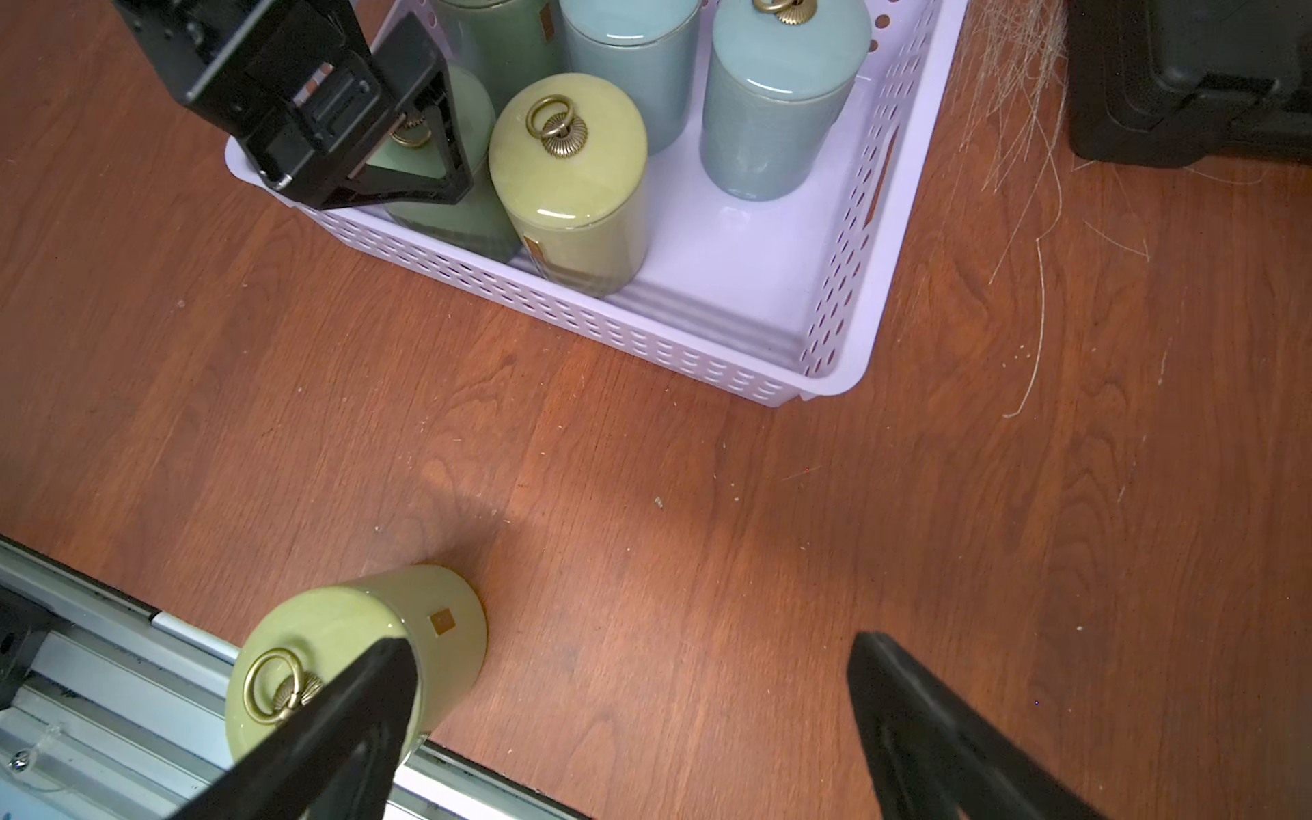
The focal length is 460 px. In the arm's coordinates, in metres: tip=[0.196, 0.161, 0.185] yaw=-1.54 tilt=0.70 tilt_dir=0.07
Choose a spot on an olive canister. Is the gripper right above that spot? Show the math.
Olive canister: at (342, 632)
Where the gripper would land: (646, 573)
Error right in the image ≈ -0.118 m
Error up in the image ≈ -0.014 m
Image right, in the arm's axes = (cos(yaw), sin(yaw)) = (cos(-1.54), sin(-1.54)) = (0.031, -1.000)
Image up, in the arm's axes = (-sin(yaw), cos(yaw)) = (1.000, 0.031)
Move = error right × image right + error up × image up = -0.118 × (0.031, -1.000) + (-0.014) × (1.000, 0.031) = (-0.018, 0.118) m
New position = tip + move = (0.196, 0.161) + (-0.018, 0.118) = (0.178, 0.279) m
Distance to move = √((-0.018)² + 0.118²) = 0.119 m
Lined up (within 0.02 m)? 0.119 ≥ 0.02, so no
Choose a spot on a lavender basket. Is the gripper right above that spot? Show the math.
Lavender basket: at (711, 346)
Where the gripper would land: (646, 573)
Error right in the image ≈ 0.030 m
Error up in the image ≈ 0.098 m
Image right, in the arm's axes = (cos(yaw), sin(yaw)) = (cos(-1.54), sin(-1.54)) = (0.031, -1.000)
Image up, in the arm's axes = (-sin(yaw), cos(yaw)) = (1.000, 0.031)
Move = error right × image right + error up × image up = 0.030 × (0.031, -1.000) + 0.098 × (1.000, 0.031) = (0.099, -0.027) m
New position = tip + move = (0.196, 0.161) + (0.099, -0.027) = (0.295, 0.134) m
Distance to move = √(0.099² + (-0.027)²) = 0.103 m
Lined up (within 0.02 m)? 0.103 ≥ 0.02, so no
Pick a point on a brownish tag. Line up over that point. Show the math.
Brownish tag: at (537, 251)
Where the gripper would land: (646, 573)
Error right in the image ≈ -0.058 m
Error up in the image ≈ 0.158 m
Image right, in the arm's axes = (cos(yaw), sin(yaw)) = (cos(-1.54), sin(-1.54)) = (0.031, -1.000)
Image up, in the arm's axes = (-sin(yaw), cos(yaw)) = (1.000, 0.031)
Move = error right × image right + error up × image up = -0.058 × (0.031, -1.000) + 0.158 × (1.000, 0.031) = (0.156, 0.063) m
New position = tip + move = (0.196, 0.161) + (0.156, 0.063) = (0.352, 0.224) m
Distance to move = √(0.156² + 0.063²) = 0.168 m
Lined up before the move (within 0.02 m)? 0.168 ≥ 0.02, so no
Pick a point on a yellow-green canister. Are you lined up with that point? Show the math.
Yellow-green canister: at (567, 157)
Where the gripper would land: (646, 573)
Error right in the image ≈ -0.036 m
Error up in the image ≈ 0.180 m
Image right, in the arm's axes = (cos(yaw), sin(yaw)) = (cos(-1.54), sin(-1.54)) = (0.031, -1.000)
Image up, in the arm's axes = (-sin(yaw), cos(yaw)) = (1.000, 0.031)
Move = error right × image right + error up × image up = -0.036 × (0.031, -1.000) + 0.180 × (1.000, 0.031) = (0.179, 0.042) m
New position = tip + move = (0.196, 0.161) + (0.179, 0.042) = (0.375, 0.203) m
Distance to move = √(0.179² + 0.042²) = 0.184 m
Lined up (within 0.02 m)? 0.184 ≥ 0.02, so no
